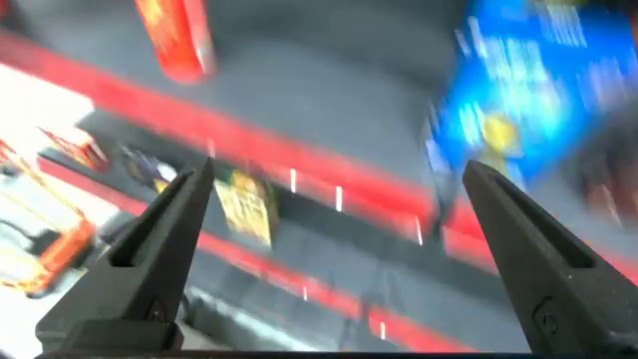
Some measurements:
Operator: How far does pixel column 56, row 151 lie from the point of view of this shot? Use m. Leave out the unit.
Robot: 0.793
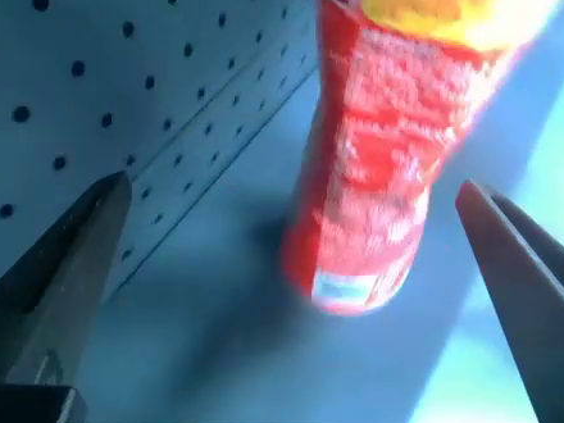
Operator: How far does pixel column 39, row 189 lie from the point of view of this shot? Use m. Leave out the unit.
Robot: 0.147
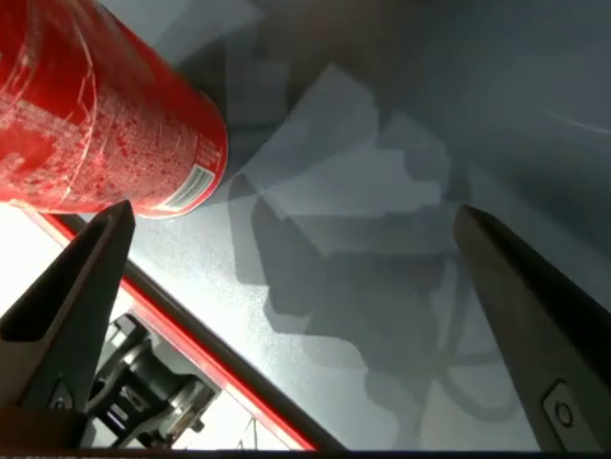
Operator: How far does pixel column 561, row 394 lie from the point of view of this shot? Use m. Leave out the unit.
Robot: 0.085
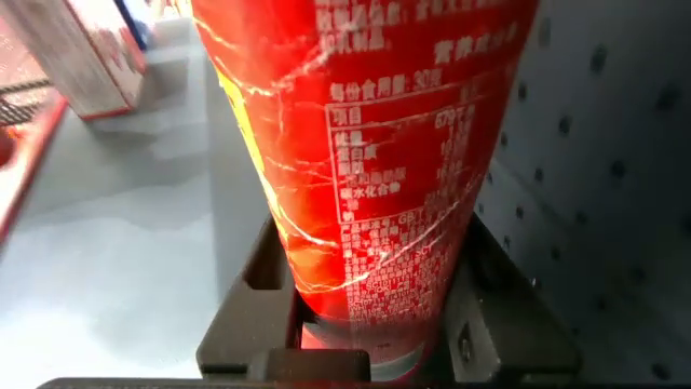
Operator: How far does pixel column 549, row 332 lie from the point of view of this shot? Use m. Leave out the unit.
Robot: 0.074
